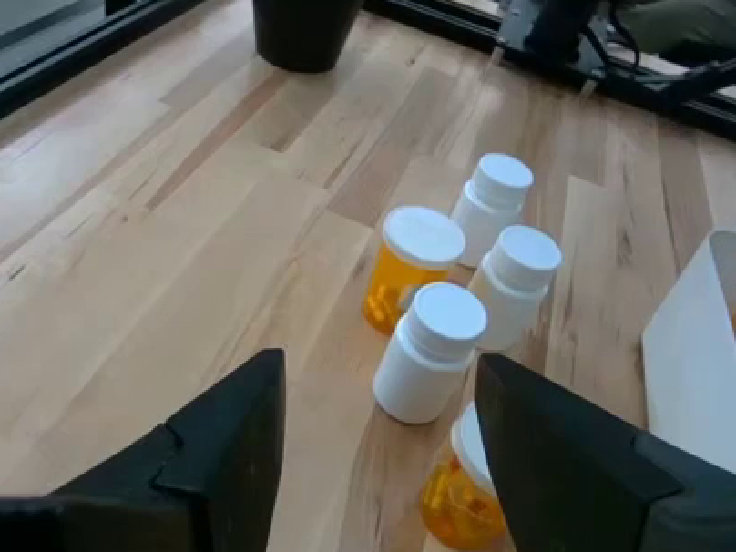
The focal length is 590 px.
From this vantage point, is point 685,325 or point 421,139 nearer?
point 685,325

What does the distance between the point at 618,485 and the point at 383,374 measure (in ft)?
0.799

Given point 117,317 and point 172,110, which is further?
point 172,110

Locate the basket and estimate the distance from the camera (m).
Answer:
[696,387], 0.310 m

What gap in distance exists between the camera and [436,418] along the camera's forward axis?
316 mm

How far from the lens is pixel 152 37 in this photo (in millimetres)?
544

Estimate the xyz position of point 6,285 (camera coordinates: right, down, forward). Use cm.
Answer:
(-19.7, 0.5, 31.0)

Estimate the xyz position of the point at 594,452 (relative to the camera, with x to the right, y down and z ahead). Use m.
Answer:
(0.026, 0.021, 0.070)

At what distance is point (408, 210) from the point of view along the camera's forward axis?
1.096ft

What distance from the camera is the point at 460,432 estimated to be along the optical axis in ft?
0.778

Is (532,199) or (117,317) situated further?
(532,199)

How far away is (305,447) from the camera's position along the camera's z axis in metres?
0.285

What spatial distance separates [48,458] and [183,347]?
0.275 feet

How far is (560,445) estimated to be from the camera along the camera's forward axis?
75 mm

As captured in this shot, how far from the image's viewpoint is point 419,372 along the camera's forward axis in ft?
0.933

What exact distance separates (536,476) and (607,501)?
1.8 centimetres

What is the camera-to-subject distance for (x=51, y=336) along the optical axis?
29.5cm

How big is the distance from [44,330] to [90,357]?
3.0 cm
